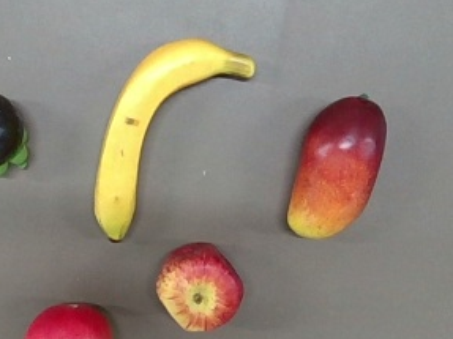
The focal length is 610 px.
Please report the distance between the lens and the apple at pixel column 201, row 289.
From the viewpoint of this photo, the apple at pixel column 201, row 289 is 19.1 in away.

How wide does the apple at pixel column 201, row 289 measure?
A grasp on the apple at pixel column 201, row 289 requires a jaw opening of about 2.4 in.

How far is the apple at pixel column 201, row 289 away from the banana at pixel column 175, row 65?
The apple at pixel column 201, row 289 and the banana at pixel column 175, row 65 are 7.0 in apart.

